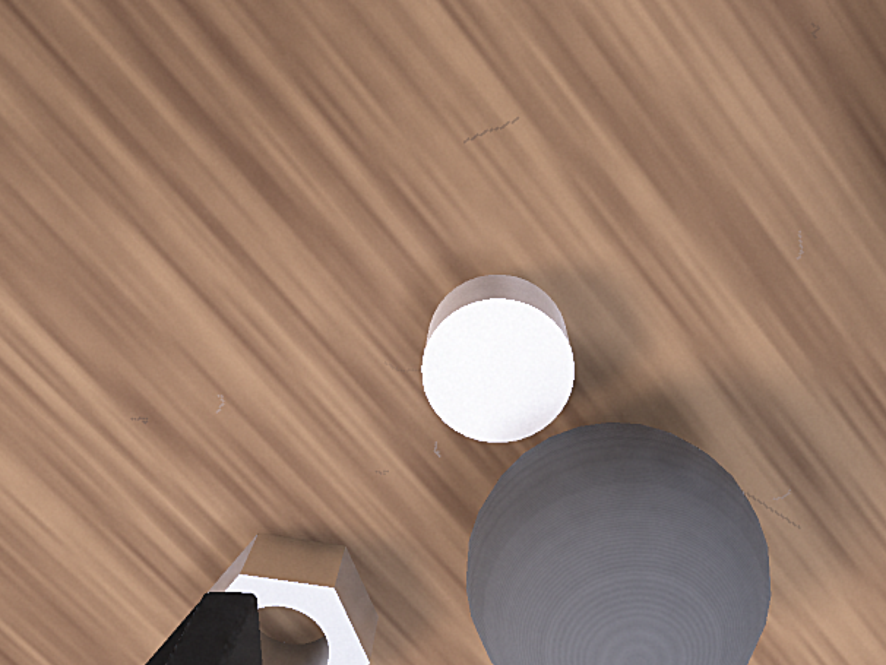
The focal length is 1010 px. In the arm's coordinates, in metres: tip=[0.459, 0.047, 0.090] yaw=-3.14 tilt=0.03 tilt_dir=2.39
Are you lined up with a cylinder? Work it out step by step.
Cylinder: pixel (497, 360)
Going straight down, the gripper lands at: (545, 348)
Offset right in the image ≈ -0.011 m
Offset up in the image ≈ -0.002 m
Image right, in the arm's axes = (cos(yaw), sin(yaw)) = (cos(-3.14), sin(-3.14)) = (-1.000, -0.002)
Image up, in the arm's axes = (-sin(yaw), cos(yaw)) = (0.002, -1.000)
Move = offset right · image right + offset up · image up = -0.011 · (-1.000, -0.002) + (-0.002) · (0.002, -1.000) = (0.011, 0.002) m
Goal = tip + move = (0.459, 0.047) + (0.011, 0.002) = (0.470, 0.049) m
Distance to move = √(0.011² + 0.002²) = 0.011 m
Lined up (within 0.02 m)? 0.011 < 0.02, so yes
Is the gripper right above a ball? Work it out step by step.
Ball: pixel (617, 570)
Going straight down, the gripper lands at: (545, 348)
Offset right in the image ≈ 0.012 m
Offset up in the image ≈ -0.031 m
Image right, in the arm's axes = (cos(yaw), sin(yaw)) = (cos(-3.14), sin(-3.14)) = (-1.000, -0.002)
Image up, in the arm's axes = (-sin(yaw), cos(yaw)) = (0.002, -1.000)
Move = offset right · image right + offset up · image up = 0.012 · (-1.000, -0.002) + (-0.031) · (0.002, -1.000) = (-0.012, 0.031) m
Goal = tip + move = (0.459, 0.047) + (-0.012, 0.031) = (0.447, 0.078) m
Distance to move = √((-0.012)² + 0.031²) = 0.033 m
Lined up (within 0.02 m)? 0.033 ≥ 0.02, so no
